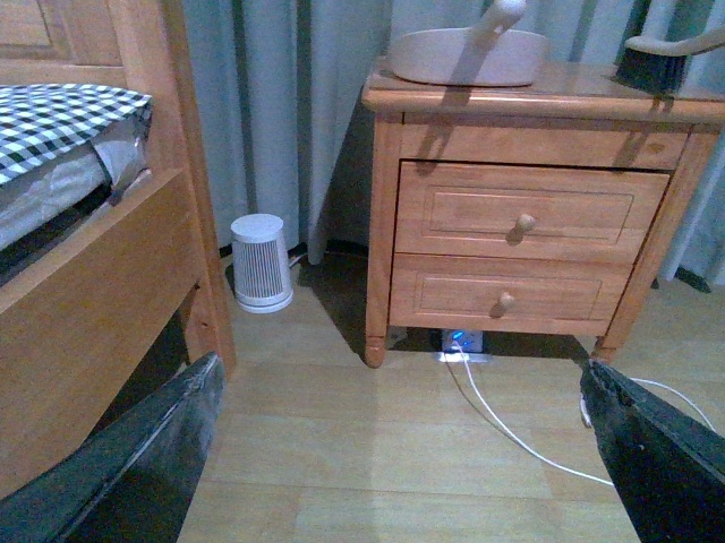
> Is the camera closer to the spot at (158, 83) than to the spot at (408, 405)? (Y/N)
Y.
> Looking at this photo, what's the depth of the floor near (341, 451)? Use inches.
27.6
> Roughly how far is the floor near (341, 451) from the spot at (339, 113) in the actual scene? Use inches.
25.6
> The spot at (461, 410) is how far from the camera? Use inches.
30.2
> How far is the spot at (408, 101) from where the picture was taken? Use inches.
22.7
> What's nearer the camera in this picture, the spot at (403, 336) or the spot at (19, 403)?
spot at (19, 403)
